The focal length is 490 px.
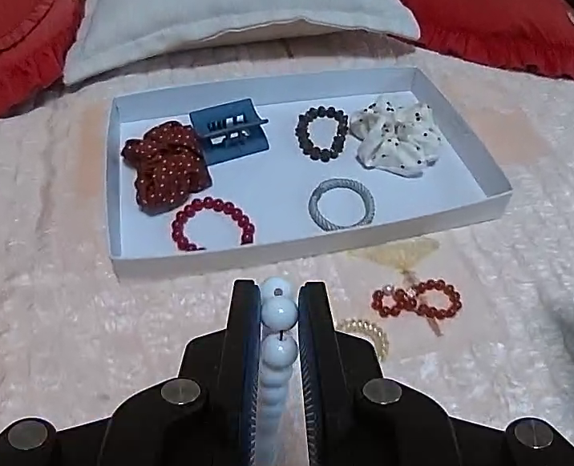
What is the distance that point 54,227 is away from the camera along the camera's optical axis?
1.263 ft

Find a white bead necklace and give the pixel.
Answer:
[279, 318]

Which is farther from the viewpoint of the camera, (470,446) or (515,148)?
(515,148)

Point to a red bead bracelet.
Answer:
(417, 299)

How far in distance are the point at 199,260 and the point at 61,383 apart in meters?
0.13

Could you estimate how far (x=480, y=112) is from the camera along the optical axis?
1.723ft

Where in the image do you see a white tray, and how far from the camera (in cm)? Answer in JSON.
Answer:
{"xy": [474, 154], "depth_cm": 45.1}

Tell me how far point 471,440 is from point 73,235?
374 millimetres

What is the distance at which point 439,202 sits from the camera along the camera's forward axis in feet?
1.41

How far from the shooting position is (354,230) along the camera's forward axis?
1.220ft

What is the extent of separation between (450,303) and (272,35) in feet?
1.25

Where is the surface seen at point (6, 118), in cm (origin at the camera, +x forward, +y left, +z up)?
(47.8, 31.4, 12.2)

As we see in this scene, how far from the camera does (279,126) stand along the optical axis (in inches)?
19.11

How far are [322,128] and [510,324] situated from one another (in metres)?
0.26

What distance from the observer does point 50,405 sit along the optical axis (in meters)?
0.29

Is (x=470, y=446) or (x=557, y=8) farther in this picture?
(x=557, y=8)

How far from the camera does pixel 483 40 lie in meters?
0.61

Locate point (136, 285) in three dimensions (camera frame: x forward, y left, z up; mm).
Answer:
(355, 111, -40)

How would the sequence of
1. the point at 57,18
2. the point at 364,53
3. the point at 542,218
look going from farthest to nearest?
the point at 364,53 > the point at 57,18 > the point at 542,218

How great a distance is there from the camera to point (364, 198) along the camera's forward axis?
1.391 ft
